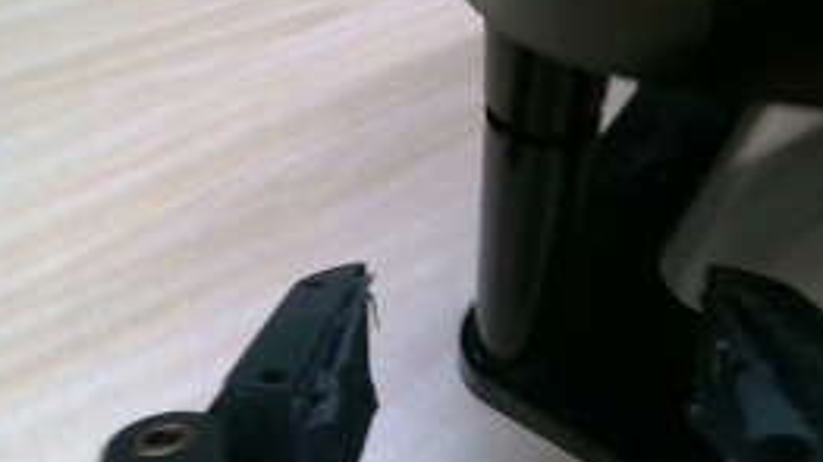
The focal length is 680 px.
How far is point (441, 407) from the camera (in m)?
0.151
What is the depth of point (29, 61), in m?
0.211
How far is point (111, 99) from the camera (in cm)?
20.2
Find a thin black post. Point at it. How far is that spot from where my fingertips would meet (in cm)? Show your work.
Where the fingertips would meet: at (535, 328), depth ~ 11.4 cm
Thin black post: at (526, 202), depth ~ 10.3 cm
Forward = object depth - fingertip depth = 10.3 - 11.4 = -1.1 cm
Right of the fingertips ~ -0.2 cm
Down from the fingertips ~ -2.0 cm
Total distance = sqrt(forward**2 + right**2 + down**2) = sqrt((-1.1)**2 + (-0.2)**2 + (-2.0)**2) = 2.3 cm
